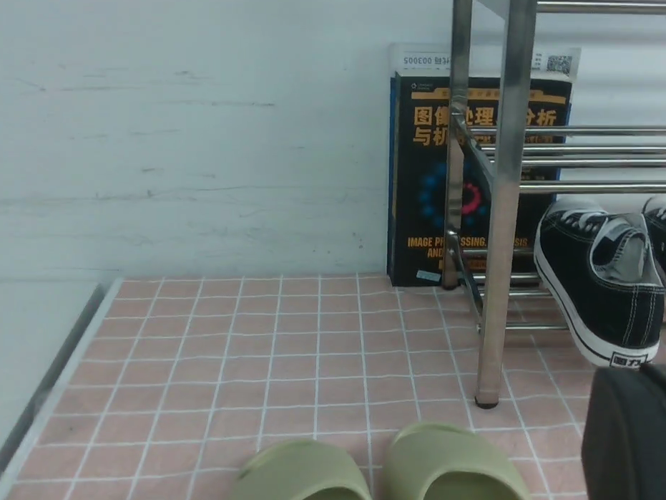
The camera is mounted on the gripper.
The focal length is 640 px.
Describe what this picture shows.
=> A metal shoe rack holding black and white sneakers stands on a tiled floor by a white wall, with a thick black book behind it and pale green slip-on shoes in front.
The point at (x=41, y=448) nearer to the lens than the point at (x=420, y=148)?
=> yes
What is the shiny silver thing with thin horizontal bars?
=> It is a metal shoe rack.
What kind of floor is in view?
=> Pinkish square tiles with pale grout
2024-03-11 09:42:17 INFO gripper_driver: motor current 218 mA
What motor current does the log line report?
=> The log reports a motor current of 218 mA.
